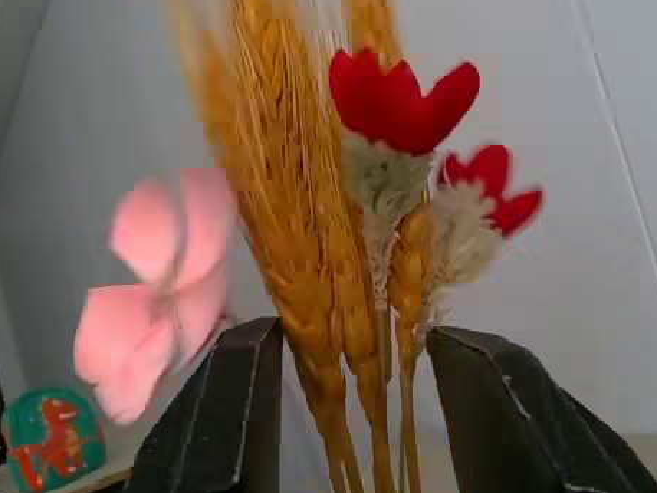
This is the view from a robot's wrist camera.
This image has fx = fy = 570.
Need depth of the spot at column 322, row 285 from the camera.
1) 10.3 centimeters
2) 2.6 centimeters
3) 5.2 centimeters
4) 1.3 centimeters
1
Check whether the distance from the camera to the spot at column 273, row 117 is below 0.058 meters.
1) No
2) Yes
1
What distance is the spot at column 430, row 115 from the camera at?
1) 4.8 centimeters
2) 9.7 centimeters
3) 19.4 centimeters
2
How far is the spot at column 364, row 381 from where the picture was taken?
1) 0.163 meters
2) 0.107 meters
2
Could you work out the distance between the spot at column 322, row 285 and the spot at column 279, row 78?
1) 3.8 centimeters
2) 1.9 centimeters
1
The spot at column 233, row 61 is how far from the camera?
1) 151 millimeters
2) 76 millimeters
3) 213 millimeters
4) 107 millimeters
4
